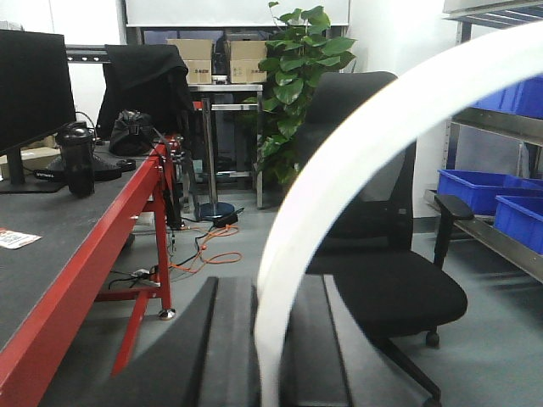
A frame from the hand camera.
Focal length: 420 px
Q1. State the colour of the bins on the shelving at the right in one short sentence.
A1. The bins are blue.

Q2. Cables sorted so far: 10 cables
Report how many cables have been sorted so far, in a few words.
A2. 10 cables

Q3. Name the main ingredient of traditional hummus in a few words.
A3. Chickpeas

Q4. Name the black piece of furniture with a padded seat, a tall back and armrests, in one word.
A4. Chair

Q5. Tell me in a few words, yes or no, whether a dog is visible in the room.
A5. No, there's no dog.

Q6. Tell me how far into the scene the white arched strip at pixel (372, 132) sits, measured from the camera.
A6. About 0.07 meters.

